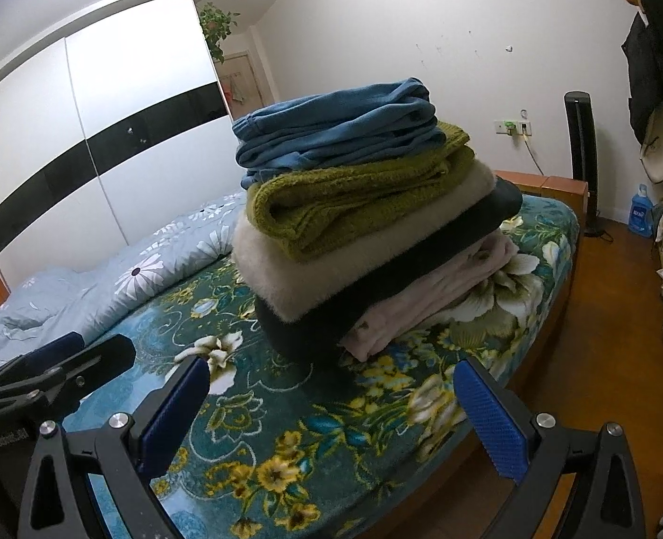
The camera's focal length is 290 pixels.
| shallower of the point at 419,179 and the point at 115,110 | The point at 419,179 |
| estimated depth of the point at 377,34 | 1.67 metres |
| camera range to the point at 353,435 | 0.26 metres |
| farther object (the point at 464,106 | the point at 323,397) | The point at 464,106 |
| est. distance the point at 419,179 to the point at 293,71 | 3.23 metres |
